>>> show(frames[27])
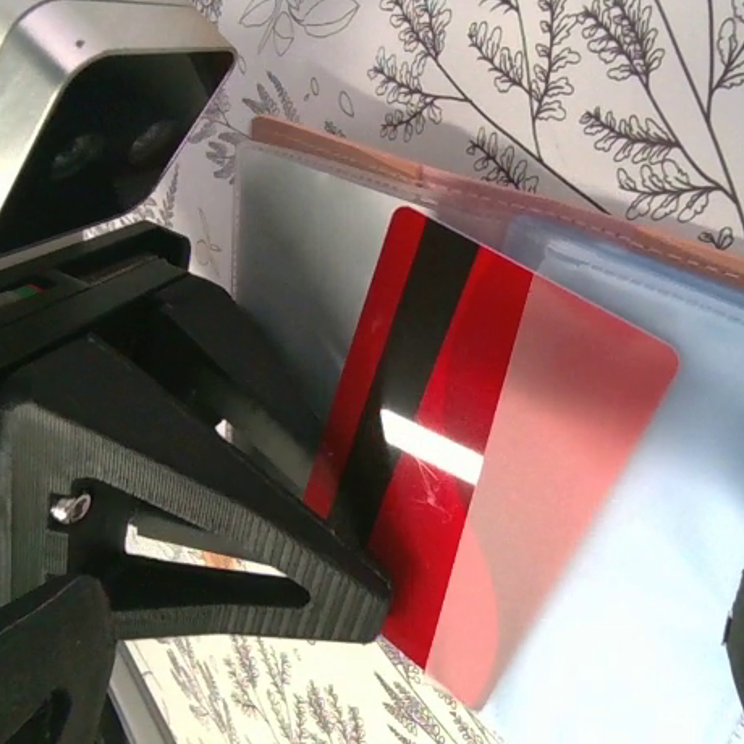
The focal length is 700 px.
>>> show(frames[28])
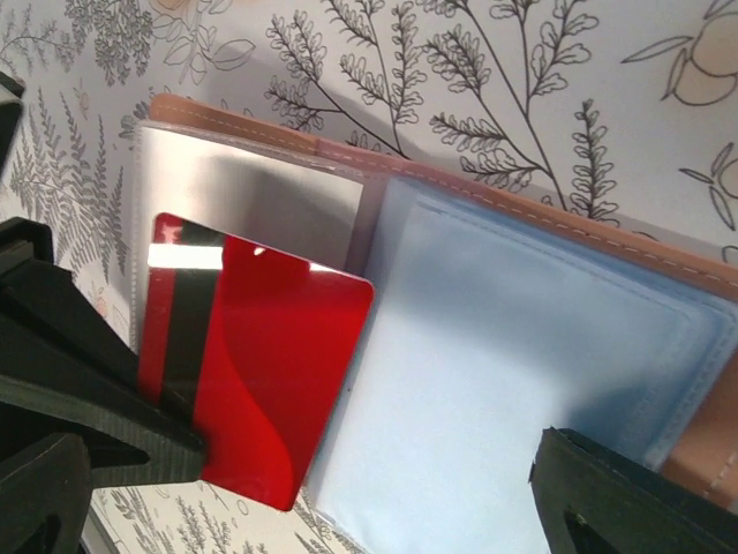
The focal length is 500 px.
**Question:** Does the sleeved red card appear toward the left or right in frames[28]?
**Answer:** left

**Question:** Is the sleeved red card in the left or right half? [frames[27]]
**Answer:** right

